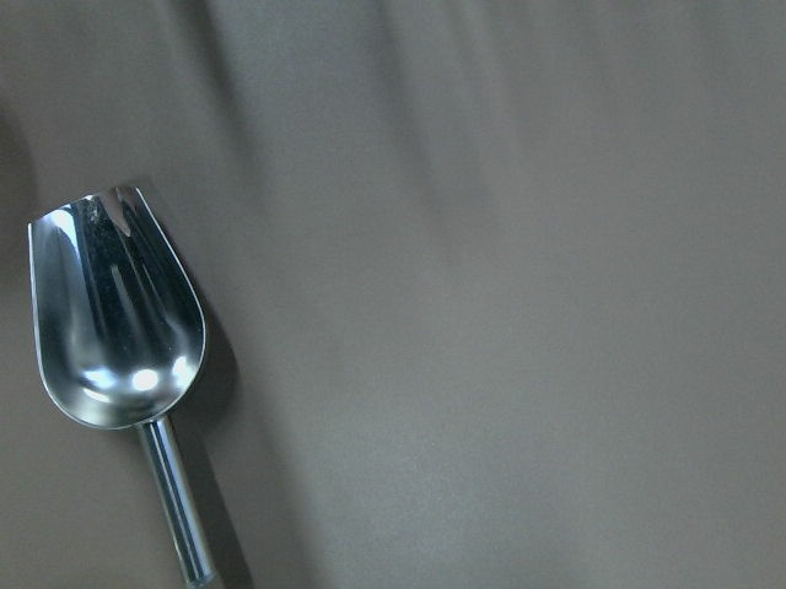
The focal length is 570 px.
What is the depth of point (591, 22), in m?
0.363
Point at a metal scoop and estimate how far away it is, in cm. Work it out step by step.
Location: (120, 338)
Endpoints: (51, 396), (191, 384)
Apparent size = √((191 - 51)² + (396 - 384)²) = 141 px
Real size ≈ 7.9 cm
Distance from the camera = focal length × real size / apparent size = 570 × 7.9 / 141 = 31.9 cm
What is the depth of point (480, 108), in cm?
36.3
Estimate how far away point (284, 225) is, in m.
0.362
